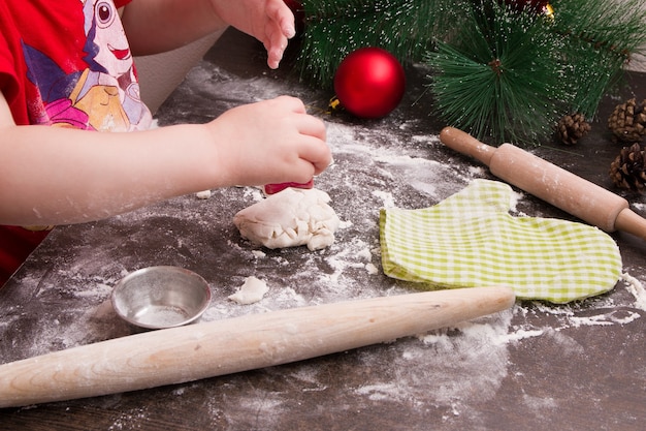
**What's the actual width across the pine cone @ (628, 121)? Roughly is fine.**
I'd say 4 centimetres.

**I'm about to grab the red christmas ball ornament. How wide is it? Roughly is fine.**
That'd be about 7 centimetres.

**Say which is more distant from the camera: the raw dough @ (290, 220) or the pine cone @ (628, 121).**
The pine cone, I'd say.

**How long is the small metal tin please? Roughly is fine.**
7 centimetres.

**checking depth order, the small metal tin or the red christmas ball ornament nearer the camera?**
Going with the small metal tin.

